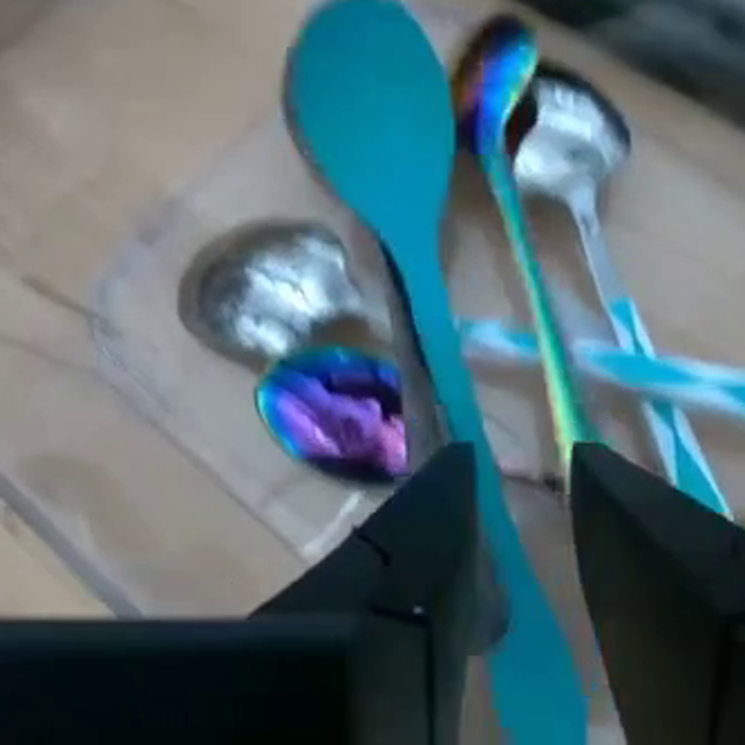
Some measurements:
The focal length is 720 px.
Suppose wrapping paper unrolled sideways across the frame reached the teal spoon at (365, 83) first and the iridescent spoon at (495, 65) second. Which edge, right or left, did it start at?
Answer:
left
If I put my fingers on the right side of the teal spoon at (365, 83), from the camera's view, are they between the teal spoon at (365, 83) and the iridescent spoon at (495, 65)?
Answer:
yes
